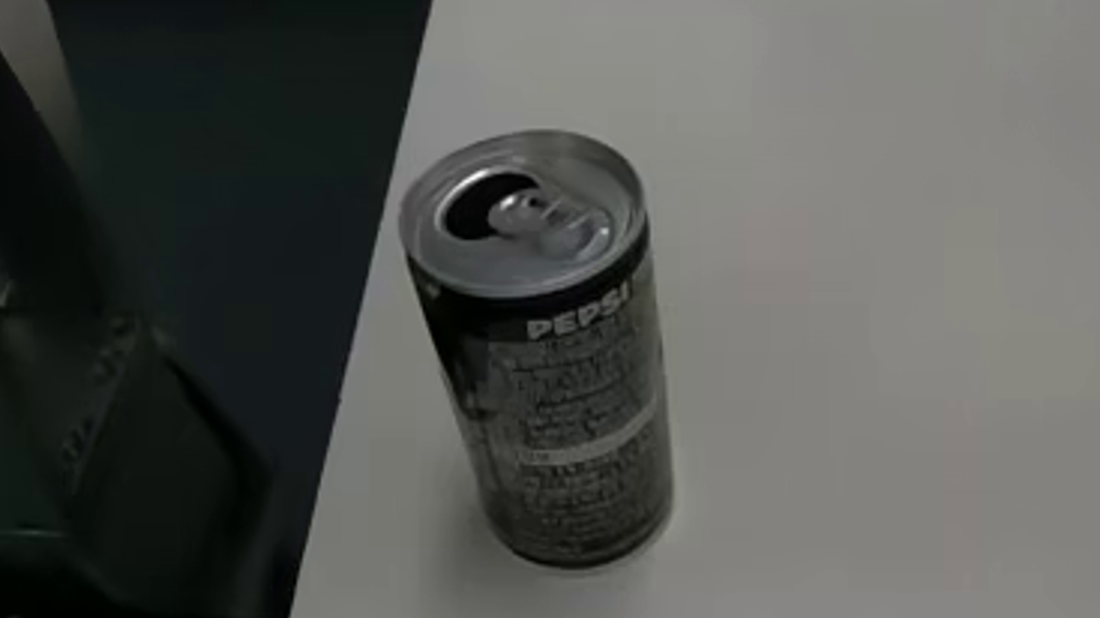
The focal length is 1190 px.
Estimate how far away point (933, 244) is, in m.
0.378
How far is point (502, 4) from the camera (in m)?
0.473
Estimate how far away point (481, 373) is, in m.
0.249
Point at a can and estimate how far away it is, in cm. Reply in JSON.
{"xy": [538, 289], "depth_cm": 23.1}
